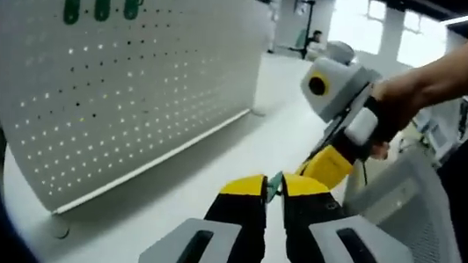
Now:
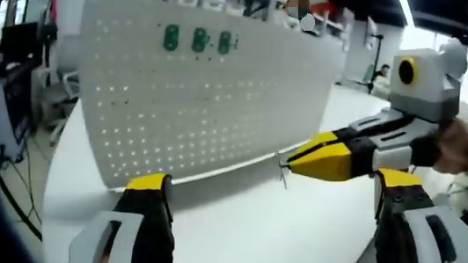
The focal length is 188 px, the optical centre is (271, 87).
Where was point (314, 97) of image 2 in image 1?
[248, 61]
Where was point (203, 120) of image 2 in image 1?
[131, 102]
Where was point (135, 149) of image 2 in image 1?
[68, 152]
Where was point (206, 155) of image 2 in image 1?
[143, 142]
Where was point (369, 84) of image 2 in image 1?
[303, 50]
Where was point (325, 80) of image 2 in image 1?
[255, 43]
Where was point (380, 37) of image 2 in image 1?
[312, 2]
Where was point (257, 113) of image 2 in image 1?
[188, 84]
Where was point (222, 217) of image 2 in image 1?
[176, 211]
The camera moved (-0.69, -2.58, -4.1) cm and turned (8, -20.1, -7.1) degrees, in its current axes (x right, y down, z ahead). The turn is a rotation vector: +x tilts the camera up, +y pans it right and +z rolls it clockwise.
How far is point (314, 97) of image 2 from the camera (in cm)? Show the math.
Same point in image 1: (248, 61)
Lens distortion: small
Corrected for the turn = (248, 61) rotated by (-8, 20.1, 7.1) degrees = (316, 89)
Disparity in y = 89 − 97 = -8 px, too small to triangulate
Depth ≈ 60.6 cm
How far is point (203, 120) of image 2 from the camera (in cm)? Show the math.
Same point in image 1: (131, 102)
Lens distortion: too large to triangulate
Depth ≈ 35.8 cm
